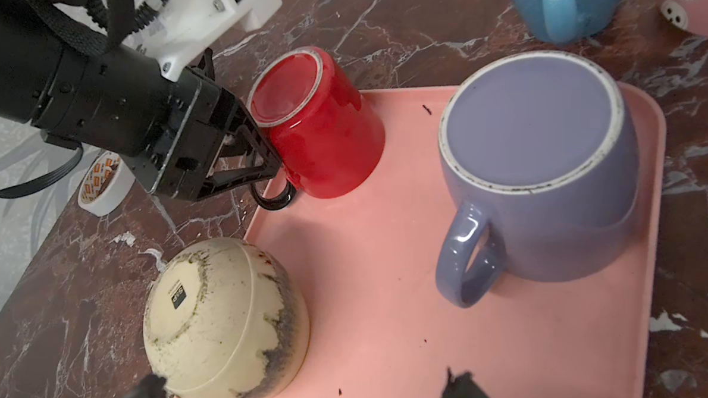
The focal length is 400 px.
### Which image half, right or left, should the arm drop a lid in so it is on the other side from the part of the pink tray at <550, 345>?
left

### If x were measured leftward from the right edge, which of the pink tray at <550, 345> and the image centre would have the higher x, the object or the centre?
the centre

